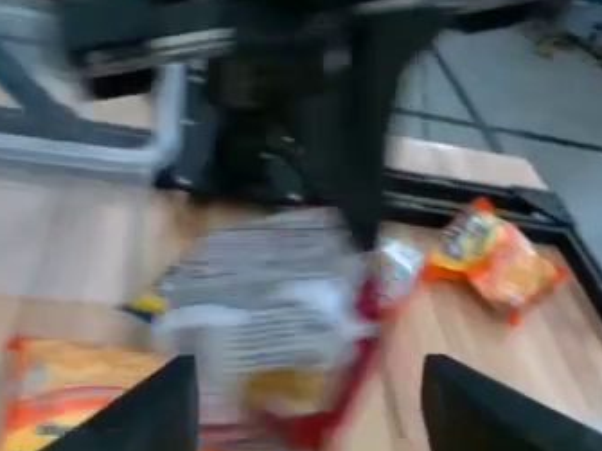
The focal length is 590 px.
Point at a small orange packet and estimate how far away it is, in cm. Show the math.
Pixel: (487, 256)
Endpoints: (445, 228), (531, 304)
Span in pixels = sqrt((531 - 445)^2 + (304 - 228)^2) = 115 px
Physical span: about 10.7 cm
Depth = focal length * physical span / span in pixels = 590 * 10.7 / 115 = 54.9 cm
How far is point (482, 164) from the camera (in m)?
0.742
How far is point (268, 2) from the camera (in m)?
0.190
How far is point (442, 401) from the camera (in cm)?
9.5
